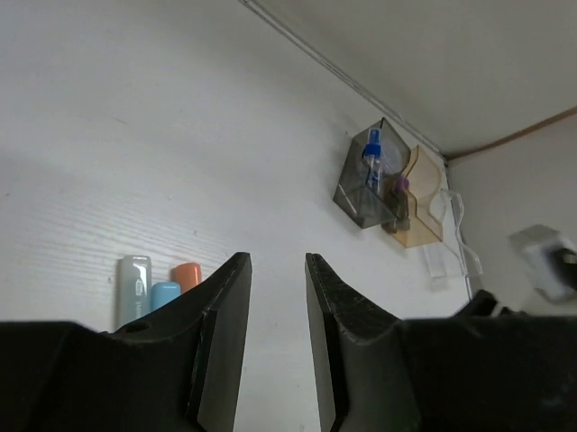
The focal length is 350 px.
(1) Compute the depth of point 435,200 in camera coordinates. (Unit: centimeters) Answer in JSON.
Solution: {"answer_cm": 72.3}
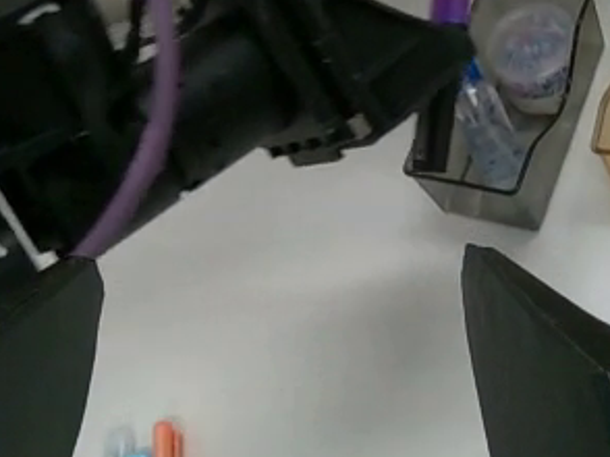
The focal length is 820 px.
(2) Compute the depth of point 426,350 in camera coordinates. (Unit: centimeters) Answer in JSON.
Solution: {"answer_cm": 53.9}
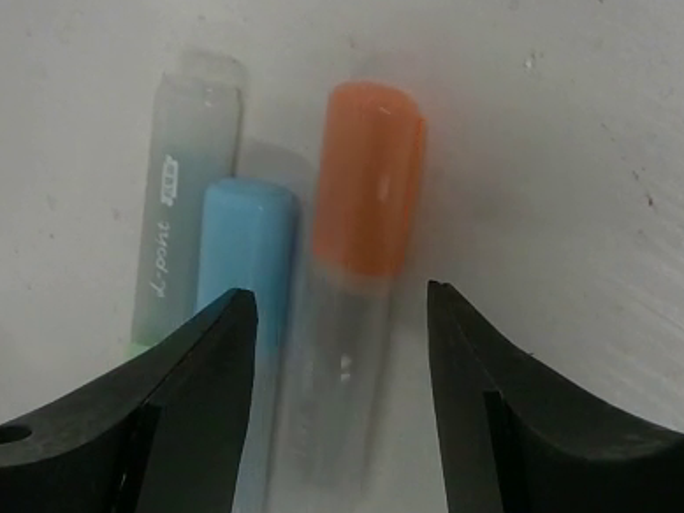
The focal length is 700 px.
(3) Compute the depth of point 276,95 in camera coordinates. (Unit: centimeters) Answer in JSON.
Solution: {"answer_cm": 17.6}
